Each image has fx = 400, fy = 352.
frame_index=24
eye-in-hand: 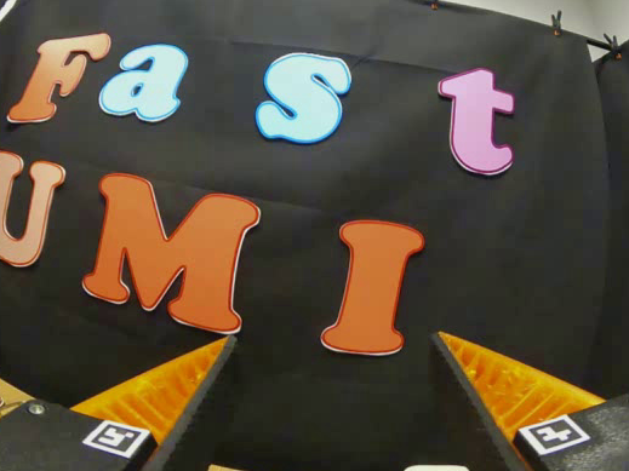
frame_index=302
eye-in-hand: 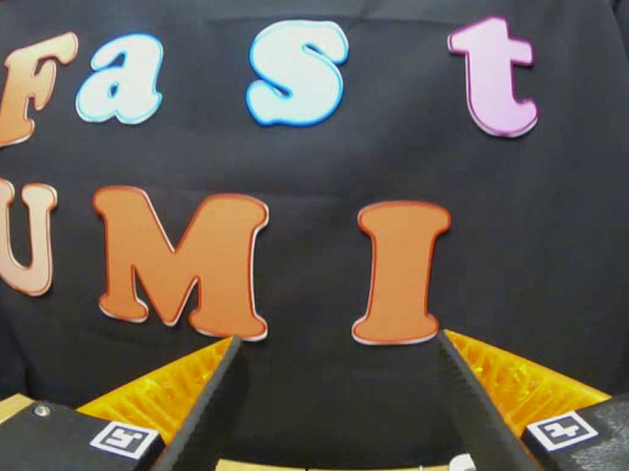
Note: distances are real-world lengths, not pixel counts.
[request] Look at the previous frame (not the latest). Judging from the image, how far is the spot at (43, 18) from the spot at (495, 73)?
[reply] about 1177 millimetres
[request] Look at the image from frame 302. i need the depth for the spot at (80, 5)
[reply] about 513 millimetres
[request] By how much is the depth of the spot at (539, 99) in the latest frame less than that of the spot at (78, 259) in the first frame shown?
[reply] 188 millimetres
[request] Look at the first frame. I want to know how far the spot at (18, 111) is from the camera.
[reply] about 670 millimetres
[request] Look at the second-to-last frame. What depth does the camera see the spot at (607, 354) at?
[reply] about 547 millimetres
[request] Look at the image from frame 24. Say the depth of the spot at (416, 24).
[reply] about 667 millimetres
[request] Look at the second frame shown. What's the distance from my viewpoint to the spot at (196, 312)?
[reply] about 523 millimetres
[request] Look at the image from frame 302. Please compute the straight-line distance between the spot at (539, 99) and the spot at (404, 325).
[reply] about 397 millimetres
